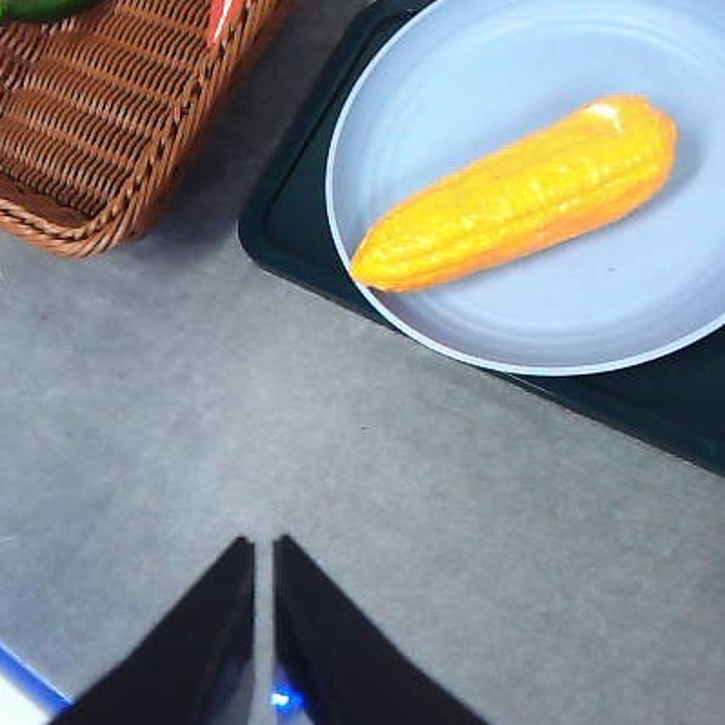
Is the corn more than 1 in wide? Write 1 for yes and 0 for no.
1
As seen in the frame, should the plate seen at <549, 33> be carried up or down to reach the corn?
down
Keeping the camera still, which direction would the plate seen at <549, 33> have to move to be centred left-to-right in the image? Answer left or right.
left
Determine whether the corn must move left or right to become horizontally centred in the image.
left
